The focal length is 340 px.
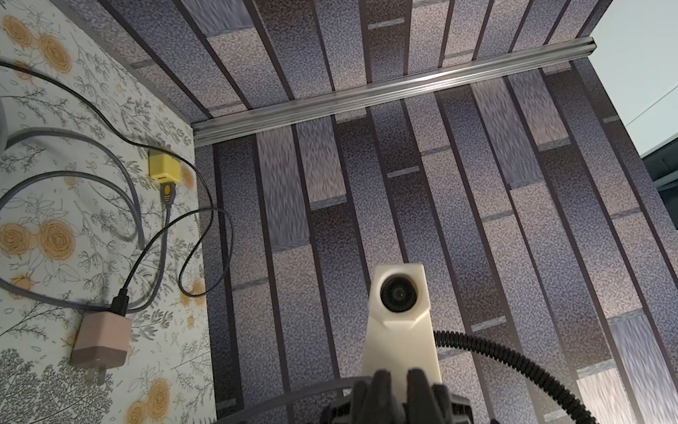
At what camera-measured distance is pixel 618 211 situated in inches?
24.61

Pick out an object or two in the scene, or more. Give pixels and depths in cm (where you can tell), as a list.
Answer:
- pink charger (99, 339): 37.8 cm
- grey cable (221, 418)

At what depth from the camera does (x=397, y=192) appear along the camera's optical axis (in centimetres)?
71.2

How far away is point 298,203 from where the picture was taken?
740 mm

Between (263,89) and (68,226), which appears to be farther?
(263,89)

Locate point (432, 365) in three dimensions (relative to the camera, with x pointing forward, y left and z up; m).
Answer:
(0.100, -0.028, -0.043)

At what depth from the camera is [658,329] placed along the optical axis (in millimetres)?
566

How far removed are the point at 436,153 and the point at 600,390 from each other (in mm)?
525

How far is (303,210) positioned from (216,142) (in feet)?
0.831

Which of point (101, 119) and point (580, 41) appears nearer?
point (101, 119)

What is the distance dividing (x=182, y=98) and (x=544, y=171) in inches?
29.76

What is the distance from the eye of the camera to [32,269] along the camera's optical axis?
35.7 cm

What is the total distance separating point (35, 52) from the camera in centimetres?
40.7

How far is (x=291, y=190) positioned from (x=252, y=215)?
9.3 centimetres

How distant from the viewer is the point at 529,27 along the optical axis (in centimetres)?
66.6

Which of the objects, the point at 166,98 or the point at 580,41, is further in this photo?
the point at 580,41

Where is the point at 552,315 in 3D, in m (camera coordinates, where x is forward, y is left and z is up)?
(0.602, -0.412, -0.187)

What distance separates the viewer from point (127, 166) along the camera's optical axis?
0.510 metres
